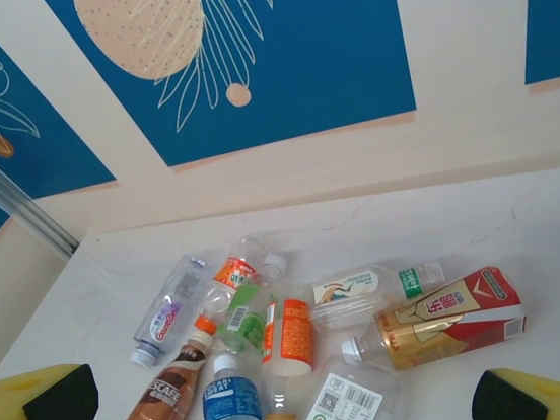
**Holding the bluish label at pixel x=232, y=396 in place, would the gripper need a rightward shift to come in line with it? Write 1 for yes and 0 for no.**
0

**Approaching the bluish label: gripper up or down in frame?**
down

